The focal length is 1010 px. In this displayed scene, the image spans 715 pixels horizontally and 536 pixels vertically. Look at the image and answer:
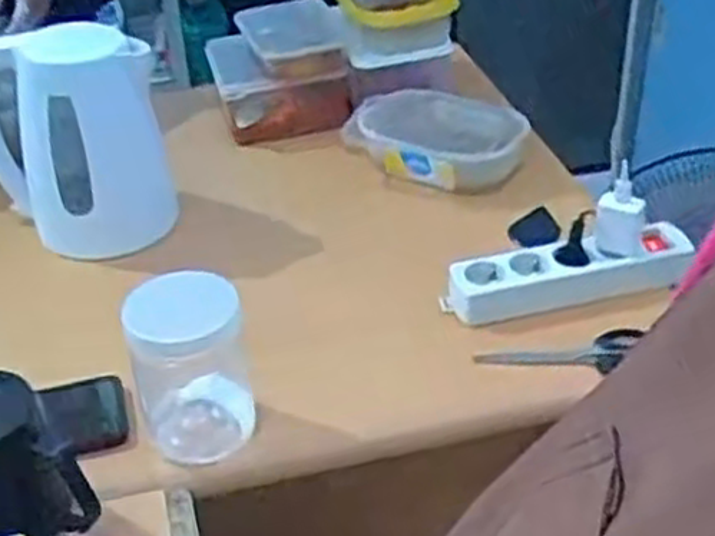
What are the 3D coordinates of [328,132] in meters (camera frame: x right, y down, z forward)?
(-0.036, -0.168, 1.255)

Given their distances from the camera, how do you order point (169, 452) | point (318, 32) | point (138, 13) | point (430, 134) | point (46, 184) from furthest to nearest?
point (138, 13), point (318, 32), point (430, 134), point (46, 184), point (169, 452)

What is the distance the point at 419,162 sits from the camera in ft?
3.716

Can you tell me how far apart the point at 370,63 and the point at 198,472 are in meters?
0.602

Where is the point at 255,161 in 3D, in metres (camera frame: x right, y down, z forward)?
(-0.124, -0.130, 1.224)

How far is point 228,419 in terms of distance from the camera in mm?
839

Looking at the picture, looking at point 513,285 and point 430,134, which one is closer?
point 513,285

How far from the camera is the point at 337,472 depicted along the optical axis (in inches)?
32.72

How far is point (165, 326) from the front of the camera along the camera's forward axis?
0.751m

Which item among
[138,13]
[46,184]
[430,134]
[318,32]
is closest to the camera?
[46,184]

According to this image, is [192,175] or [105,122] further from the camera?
[192,175]

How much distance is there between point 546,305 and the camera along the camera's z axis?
3.111 ft

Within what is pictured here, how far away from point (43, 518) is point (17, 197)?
475mm

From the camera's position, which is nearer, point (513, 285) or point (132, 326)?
point (132, 326)

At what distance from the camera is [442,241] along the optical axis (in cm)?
111.6

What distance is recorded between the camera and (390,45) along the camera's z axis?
1.221 metres

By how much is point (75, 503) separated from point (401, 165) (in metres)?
0.565

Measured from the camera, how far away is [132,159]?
42.14 inches

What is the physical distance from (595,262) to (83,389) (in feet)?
1.586

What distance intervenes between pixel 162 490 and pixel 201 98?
0.670 m

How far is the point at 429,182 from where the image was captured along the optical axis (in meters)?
1.124

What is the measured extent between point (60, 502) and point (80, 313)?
414mm

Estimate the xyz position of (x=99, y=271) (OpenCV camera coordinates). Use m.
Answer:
(-0.277, 0.004, 1.077)
